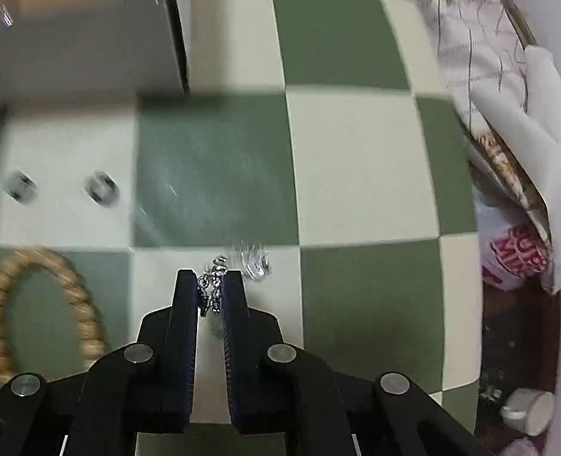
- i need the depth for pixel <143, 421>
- 6.2 centimeters.
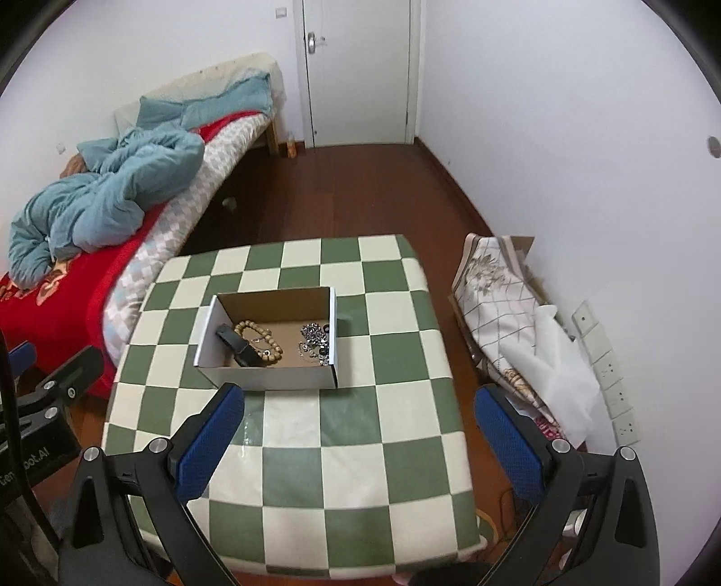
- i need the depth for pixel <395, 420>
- 33.7 centimeters.
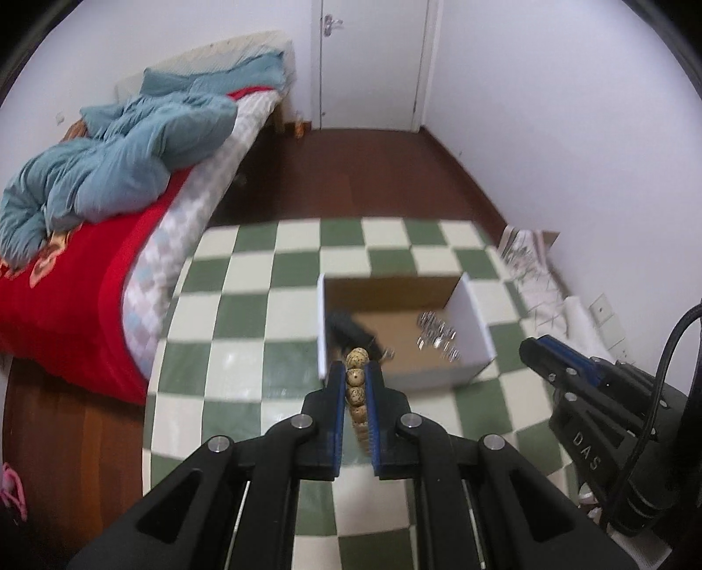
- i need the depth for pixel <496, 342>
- 34.9 centimeters.
